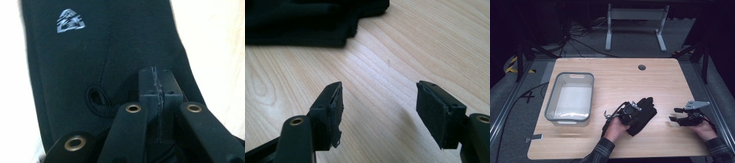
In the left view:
A grasp on the small grey logo at pixel (70,22) requires a jaw opening of about 0.020m.
